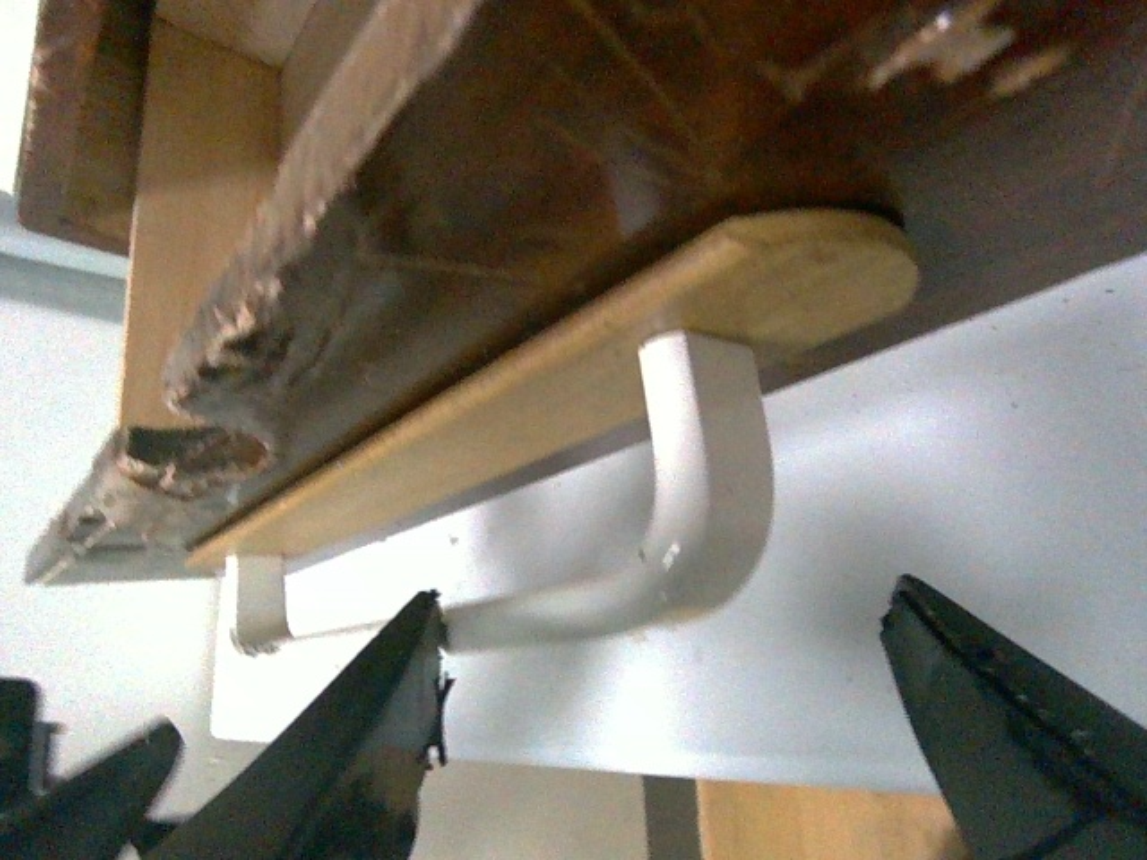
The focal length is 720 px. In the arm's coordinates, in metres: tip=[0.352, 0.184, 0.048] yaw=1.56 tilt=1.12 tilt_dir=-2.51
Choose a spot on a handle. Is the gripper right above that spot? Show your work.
Handle: at (707, 486)
Where the gripper would land: (630, 598)
Gap right in the image ≈ 0.030 m
Gap up in the image ≈ 0.009 m
Image right, in the arm's axes = (cos(yaw), sin(yaw)) = (cos(1.56), sin(1.56)) = (0.011, 1.000)
Image up, in the arm's axes = (-sin(yaw), cos(yaw)) = (-1.000, 0.011)
Move = gap right · image right + gap up · image up = 0.030 · (0.011, 1.000) + 0.009 · (-1.000, 0.011) = (-0.009, 0.030) m
New position = tip + move = (0.352, 0.184) + (-0.009, 0.030) = (0.343, 0.214) m
Length of the move = √((-0.009)² + 0.030²) = 0.031 m
Lined up (within 0.02 m)? 0.031 ≥ 0.02, so no
